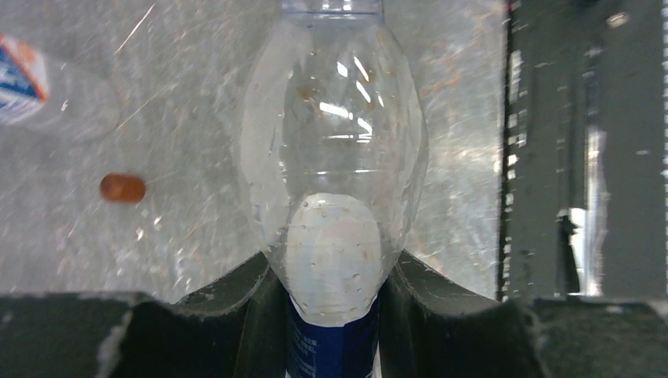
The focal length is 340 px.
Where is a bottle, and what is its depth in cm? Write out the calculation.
Position in the image: (59, 101)
Edges: (48, 133), (62, 62)
Apparent span = √((62 − 48)² + (133 − 62)²) = 72 px
True span ≈ 7.1 cm
Depth = focal length × true span / apparent span = 340 × 7.1 / 72 = 33.5 cm
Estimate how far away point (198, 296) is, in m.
0.076
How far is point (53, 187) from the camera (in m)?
0.385
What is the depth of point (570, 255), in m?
0.268
